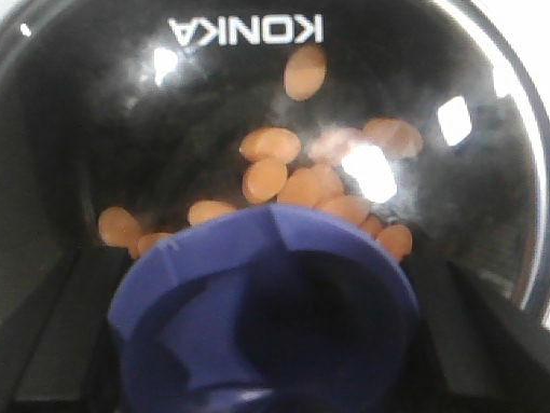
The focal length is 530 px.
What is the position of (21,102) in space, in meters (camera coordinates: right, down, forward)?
(-0.072, -0.029, 0.148)

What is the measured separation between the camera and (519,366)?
0.083 m

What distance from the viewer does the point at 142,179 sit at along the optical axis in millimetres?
223

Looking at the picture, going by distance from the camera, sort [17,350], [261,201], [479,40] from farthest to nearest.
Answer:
[261,201], [479,40], [17,350]

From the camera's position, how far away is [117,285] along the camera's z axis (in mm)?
100

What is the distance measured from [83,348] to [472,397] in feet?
0.193

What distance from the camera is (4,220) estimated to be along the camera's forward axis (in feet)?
0.524

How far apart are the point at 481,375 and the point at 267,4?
0.384 ft

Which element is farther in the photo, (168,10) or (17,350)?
(168,10)

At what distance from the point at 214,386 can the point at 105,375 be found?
0.019 metres

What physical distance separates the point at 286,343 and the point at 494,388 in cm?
3.4

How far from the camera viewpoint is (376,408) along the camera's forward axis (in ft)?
0.319

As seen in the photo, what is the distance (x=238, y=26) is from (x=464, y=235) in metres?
0.105

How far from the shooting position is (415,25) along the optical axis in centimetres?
15.4

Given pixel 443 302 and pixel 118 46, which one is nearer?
pixel 443 302

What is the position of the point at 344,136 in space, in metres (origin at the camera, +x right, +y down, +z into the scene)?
(0.028, -0.028, 0.212)

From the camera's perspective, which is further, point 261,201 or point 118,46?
point 261,201

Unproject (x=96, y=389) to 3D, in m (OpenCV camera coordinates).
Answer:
(-0.028, 0.028, 0.085)

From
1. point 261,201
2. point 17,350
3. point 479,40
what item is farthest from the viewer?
point 261,201

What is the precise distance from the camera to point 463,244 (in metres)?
0.190

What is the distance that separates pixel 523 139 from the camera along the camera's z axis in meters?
0.157

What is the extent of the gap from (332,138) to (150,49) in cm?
8.4

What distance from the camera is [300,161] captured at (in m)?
0.220
